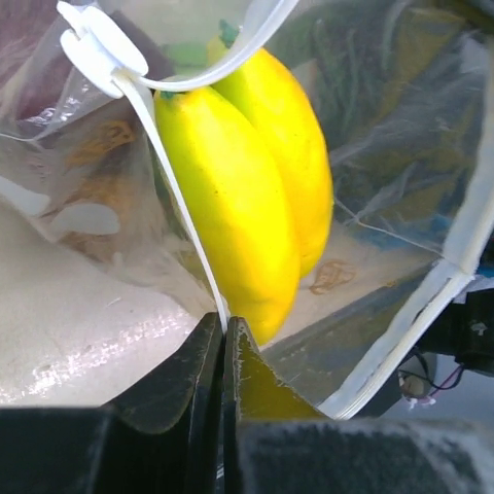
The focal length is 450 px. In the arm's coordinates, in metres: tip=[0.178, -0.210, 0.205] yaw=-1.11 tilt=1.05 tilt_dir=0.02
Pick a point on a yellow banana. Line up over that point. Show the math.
Yellow banana: pixel (225, 170)
Where the gripper would land: (60, 297)
Offset right in the image ≈ -0.016 m (as if seen from straight overhead; perspective puts the point's pixel right of the landing spot)
Offset up in the image ≈ 0.045 m
Image right, in the arm's axes = (cos(yaw), sin(yaw)) = (cos(-1.11), sin(-1.11)) = (0.445, -0.896)
Image up, in the arm's axes = (-sin(yaw), cos(yaw)) = (0.896, 0.445)
Move = offset right * image right + offset up * image up = -0.016 * (0.445, -0.896) + 0.045 * (0.896, 0.445) = (0.033, 0.034) m
New position = tip + move = (0.178, -0.210) + (0.033, 0.034) = (0.211, -0.176) m
Length of the move = sqrt(0.033^2 + 0.034^2) = 0.047 m
Already lined up (within 0.02 m)? 0.047 >= 0.02, so no
